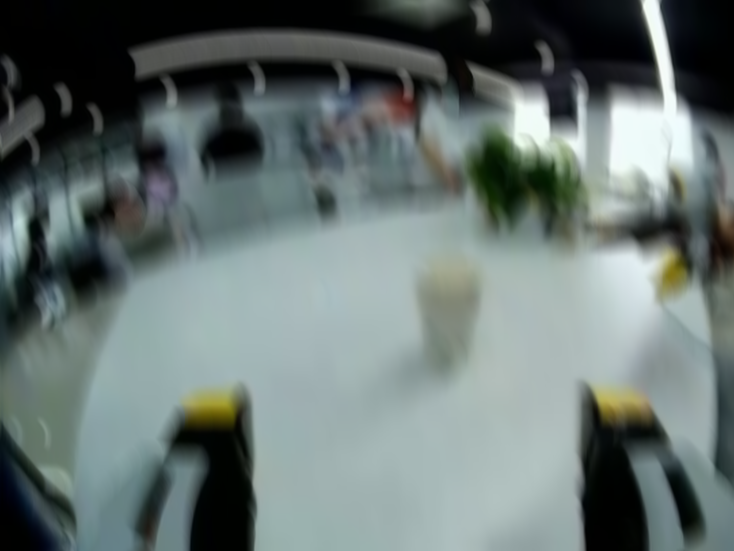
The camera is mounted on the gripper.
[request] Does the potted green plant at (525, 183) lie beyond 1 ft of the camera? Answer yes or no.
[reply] yes
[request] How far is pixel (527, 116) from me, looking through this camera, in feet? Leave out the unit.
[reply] 14.7
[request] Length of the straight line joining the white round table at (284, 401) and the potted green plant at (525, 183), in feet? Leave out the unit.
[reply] 2.4
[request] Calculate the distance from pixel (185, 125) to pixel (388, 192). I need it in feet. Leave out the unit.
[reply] 12.7
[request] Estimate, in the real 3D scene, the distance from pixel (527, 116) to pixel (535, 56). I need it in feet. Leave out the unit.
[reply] 5.6
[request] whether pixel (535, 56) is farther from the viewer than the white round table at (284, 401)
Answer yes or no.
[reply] yes
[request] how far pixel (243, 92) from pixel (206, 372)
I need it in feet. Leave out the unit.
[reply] 17.1
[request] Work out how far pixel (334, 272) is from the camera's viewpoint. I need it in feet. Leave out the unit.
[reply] 2.0
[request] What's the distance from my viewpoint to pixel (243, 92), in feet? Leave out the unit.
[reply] 12.8
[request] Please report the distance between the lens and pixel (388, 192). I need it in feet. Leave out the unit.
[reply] 8.1
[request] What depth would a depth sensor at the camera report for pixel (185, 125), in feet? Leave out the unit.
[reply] 11.8
